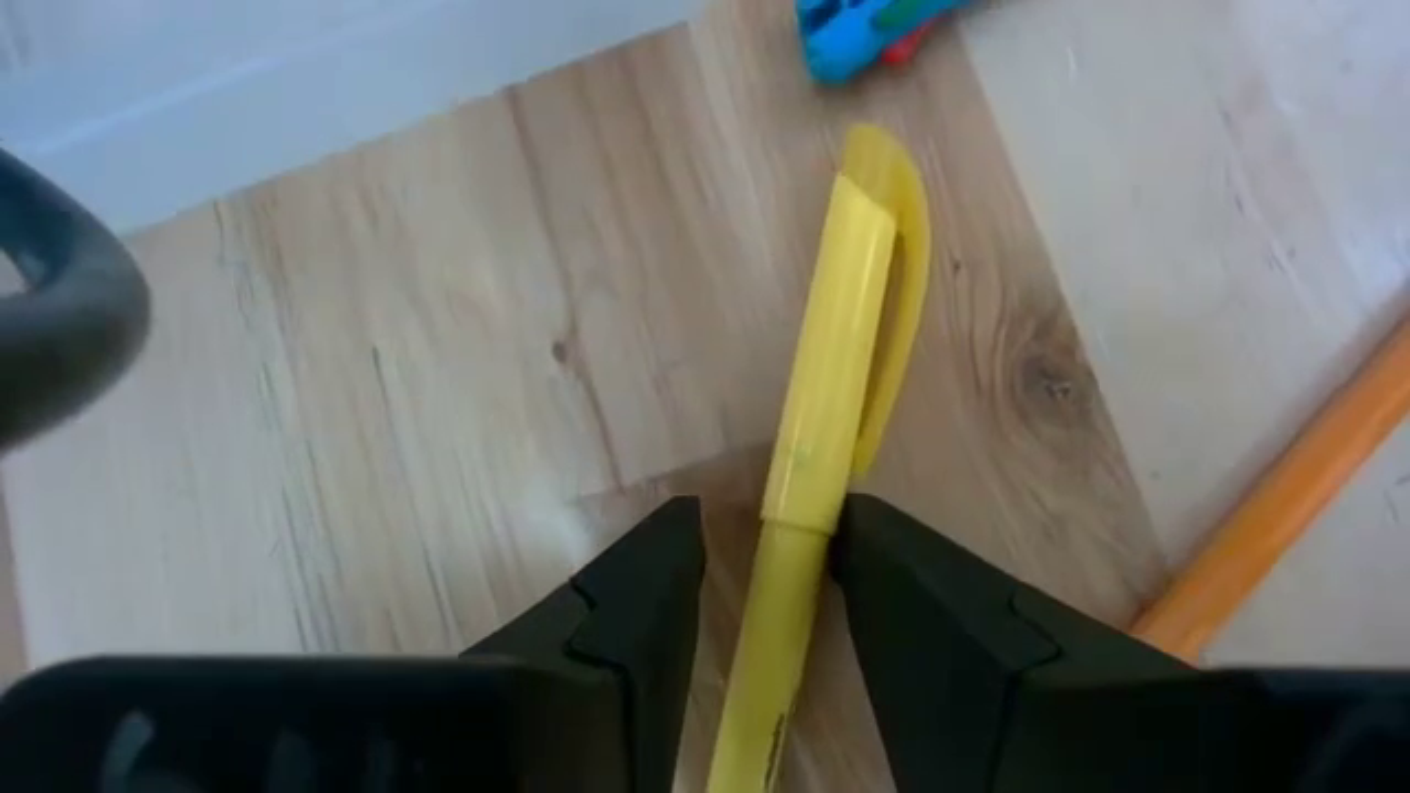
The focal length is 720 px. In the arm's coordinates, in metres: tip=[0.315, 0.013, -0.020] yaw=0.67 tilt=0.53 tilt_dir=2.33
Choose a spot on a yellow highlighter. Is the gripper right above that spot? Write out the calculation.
Yellow highlighter: pixel (833, 419)
Where the gripper would land: (775, 529)
Offset right in the image ~ 0.008 m
Offset up in the image ~ 0.014 m
Image right, in the arm's axes = (cos(yaw), sin(yaw)) = (cos(0.67), sin(0.67)) = (0.784, 0.621)
Image up, in the arm's axes = (-sin(yaw), cos(yaw)) = (-0.621, 0.784)
Move = offset right * image right + offset up * image up = 0.008 * (0.784, 0.621) + 0.014 * (-0.621, 0.784) = (-0.002, 0.016) m
Target = tip + move = (0.315, 0.013) + (-0.002, 0.016) = (0.313, 0.029) m
Length of the move = sqrt((-0.002)**2 + 0.016**2) = 0.016 m
Lined up (within 0.02 m)? 0.016 < 0.02, so yes
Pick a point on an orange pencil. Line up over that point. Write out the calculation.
Orange pencil: pixel (1353, 421)
Where the gripper would land: (775, 529)
Offset right in the image ~ 0.080 m
Offset up in the image ~ 0.014 m
Image right, in the arm's axes = (cos(yaw), sin(yaw)) = (cos(0.67), sin(0.67)) = (0.784, 0.621)
Image up, in the arm's axes = (-sin(yaw), cos(yaw)) = (-0.621, 0.784)
Move = offset right * image right + offset up * image up = 0.080 * (0.784, 0.621) + 0.014 * (-0.621, 0.784) = (0.054, 0.061) m
Target = tip + move = (0.315, 0.013) + (0.054, 0.061) = (0.369, 0.074) m
Length of the move = sqrt(0.054**2 + 0.061**2) = 0.081 m
Lined up before the move (within 0.02 m)? 0.081 >= 0.02, so no
